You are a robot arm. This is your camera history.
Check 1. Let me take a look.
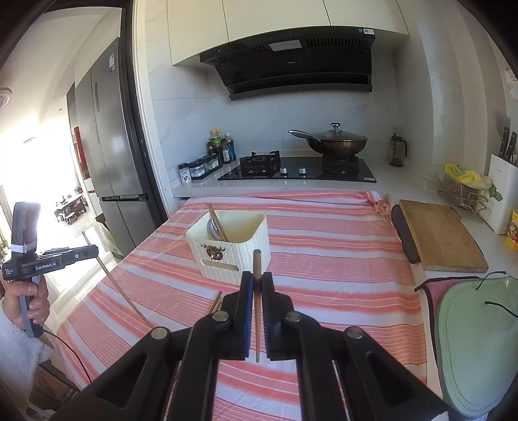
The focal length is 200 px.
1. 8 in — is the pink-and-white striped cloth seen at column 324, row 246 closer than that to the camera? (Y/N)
N.
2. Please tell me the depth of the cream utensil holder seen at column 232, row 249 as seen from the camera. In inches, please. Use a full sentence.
Relative to the camera, the cream utensil holder seen at column 232, row 249 sits at a depth of 15.0 in.
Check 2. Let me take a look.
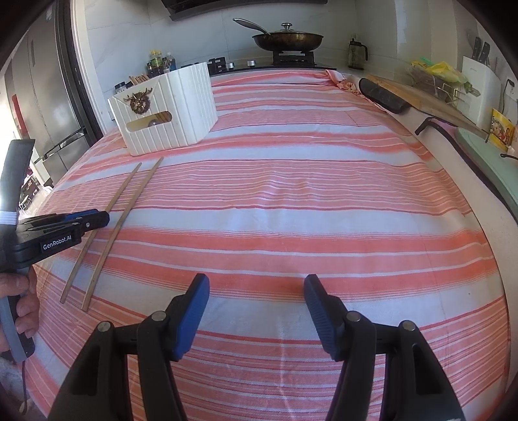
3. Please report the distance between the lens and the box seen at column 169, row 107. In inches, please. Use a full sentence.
The distance between the lens and the box seen at column 169, row 107 is 9.1 in.
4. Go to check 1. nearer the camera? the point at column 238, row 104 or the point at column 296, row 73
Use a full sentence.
Between the point at column 238, row 104 and the point at column 296, row 73, the lens is nearest to the point at column 296, row 73.
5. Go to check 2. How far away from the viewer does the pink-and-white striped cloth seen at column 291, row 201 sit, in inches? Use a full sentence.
Seen from the camera, the pink-and-white striped cloth seen at column 291, row 201 lies at a depth of 7.0 in.
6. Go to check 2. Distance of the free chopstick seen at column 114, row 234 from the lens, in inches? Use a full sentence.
The camera sees the free chopstick seen at column 114, row 234 at a depth of 6.8 in.
